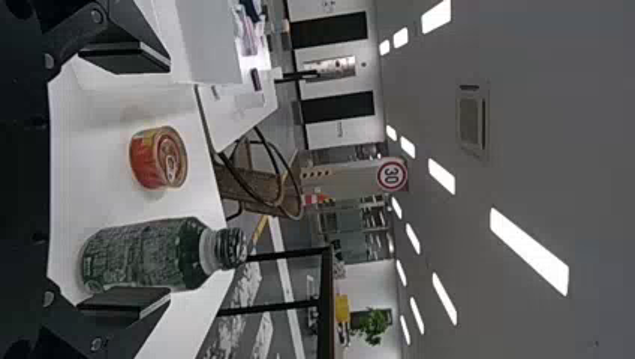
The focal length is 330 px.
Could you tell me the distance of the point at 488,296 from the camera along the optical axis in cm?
393.4

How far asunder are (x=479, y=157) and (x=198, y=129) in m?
3.752

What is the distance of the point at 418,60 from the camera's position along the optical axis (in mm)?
5553

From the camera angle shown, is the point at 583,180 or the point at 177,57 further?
the point at 583,180

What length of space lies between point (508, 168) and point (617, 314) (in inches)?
57.42

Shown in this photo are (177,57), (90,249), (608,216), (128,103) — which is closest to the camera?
(90,249)

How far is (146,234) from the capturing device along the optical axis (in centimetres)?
27.8

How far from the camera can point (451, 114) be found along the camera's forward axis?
14.556ft

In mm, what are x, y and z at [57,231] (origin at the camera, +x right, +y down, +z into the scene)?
(-212, 42, 258)

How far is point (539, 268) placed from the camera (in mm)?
2787

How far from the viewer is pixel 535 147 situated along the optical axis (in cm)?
268.3

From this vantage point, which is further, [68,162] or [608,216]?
[608,216]

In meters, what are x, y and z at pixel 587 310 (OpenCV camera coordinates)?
(1.899, 0.946, 2.303)

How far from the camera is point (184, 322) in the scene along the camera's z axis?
17.19 inches

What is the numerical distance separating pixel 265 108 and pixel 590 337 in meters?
2.750

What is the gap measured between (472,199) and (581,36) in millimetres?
2348

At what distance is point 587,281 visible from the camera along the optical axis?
7.452ft

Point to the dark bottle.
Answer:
[143, 256]
